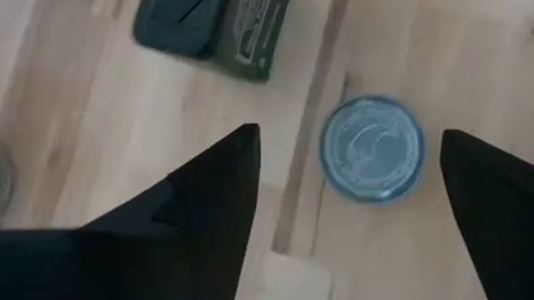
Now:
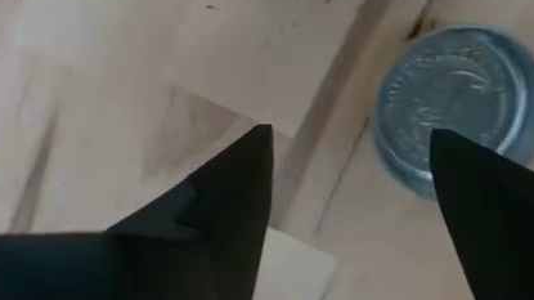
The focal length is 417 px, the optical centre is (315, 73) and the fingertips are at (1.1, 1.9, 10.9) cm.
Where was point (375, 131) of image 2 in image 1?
[332, 174]
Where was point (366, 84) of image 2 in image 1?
[320, 146]
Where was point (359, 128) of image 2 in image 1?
[322, 175]
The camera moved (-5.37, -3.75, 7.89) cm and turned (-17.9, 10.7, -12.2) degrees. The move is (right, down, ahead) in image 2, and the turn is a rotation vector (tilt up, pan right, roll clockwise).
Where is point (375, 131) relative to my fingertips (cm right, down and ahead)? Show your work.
In image 1: (332, 174)
Lens distortion: small
With the camera's turn undone = (332, 174) rotated by (17.9, -10.7, 12.2) degrees = (246, 36)
Parallax in x = 246 - 375 = -129 px
Pixels from centre = 246 - 315 = -69 px
Depth = (focal length * move right - pixels from centre * move ahead) / parallax = (417 * (-5.37) - (-69) * 7.89) / (-129) = (-2239.29 - (-544.41)) / (-129) = -1694.88 / (-129) = 13.1 cm
Right of the camera = (x - centre x) * depth / focal length = (375 - 315) * 13.1 / 417 = 1.9 cm
Down from the camera = (y - centre y) * depth / focal length = (131 - 73) * 13.1 / 417 = 1.8 cm
From the fingertips = (right, down, depth) - fingertips = (1.9, 1.8, 13.1) - (1.1, 1.9, 10.9) = (0.8, -0.1, 2.2) cm
Would the fingertips close on that exact spot? no
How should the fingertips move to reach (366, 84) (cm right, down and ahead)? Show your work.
In image 1: (320, 146)
Lens distortion: small
With the camera's turn undone = (320, 146) rotated by (17.9, -10.7, 12.2) degrees = (240, 6)
Parallax in x = 240 - 366 = -126 px
Pixels from centre = 240 - 315 = -75 px
Depth = (focal length * move right - pixels from centre * move ahead) / parallax = (417 * (-5.37) - (-75) * 7.89) / (-126) = (-2239.29 - (-591.75)) / (-126) = -1647.54 / (-126) = 13.1 cm
Right of the camera = (x - centre x) * depth / focal length = (366 - 315) * 13.1 / 417 = 1.6 cm
Down from the camera = (y - centre y) * depth / focal length = (84 - 73) * 13.1 / 417 = 0.3 cm
From the fingertips = (right, down, depth) - fingertips = (1.6, 0.3, 13.1) - (1.1, 1.9, 10.9) = (0.5, -1.6, 2.2) cm
Would the fingertips close on that exact spot? no
